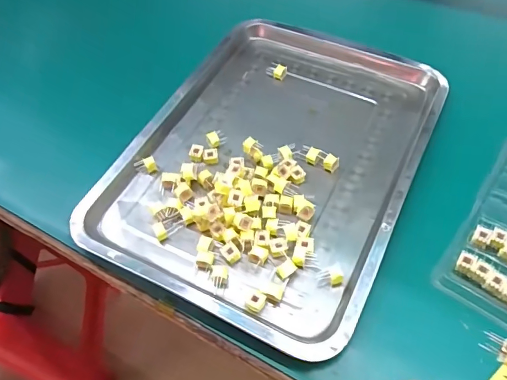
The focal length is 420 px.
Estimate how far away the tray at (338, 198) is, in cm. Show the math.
Endpoints: (332, 38), (197, 307)
Real span ~ 33.7 cm
Apparent span = sqrt((332 - 197)**2 + (307 - 38)**2) = 301 px
Distance from the camera = focal length * real span / apparent span = 420 * 33.7 / 301 = 47.0 cm
